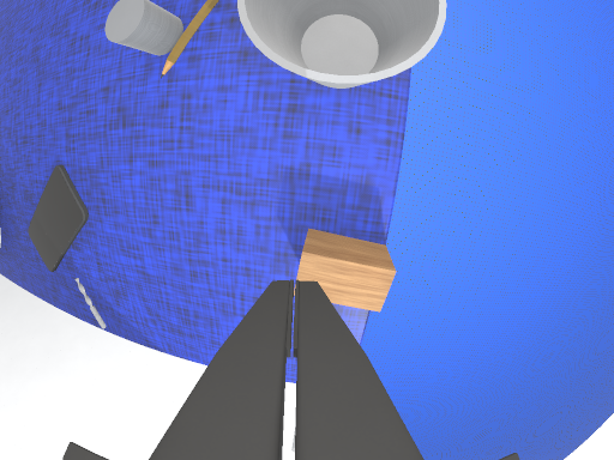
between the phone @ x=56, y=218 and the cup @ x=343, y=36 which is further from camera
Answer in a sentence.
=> Checking the phone @ x=56, y=218 against the cup @ x=343, y=36, the farther from the camera turns out to be the phone.
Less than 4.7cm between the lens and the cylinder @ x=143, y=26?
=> no
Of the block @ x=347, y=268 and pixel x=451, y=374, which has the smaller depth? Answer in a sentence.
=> Depth-wise, of the block @ x=347, y=268 and pixel x=451, y=374, the nearer is the block @ x=347, y=268.
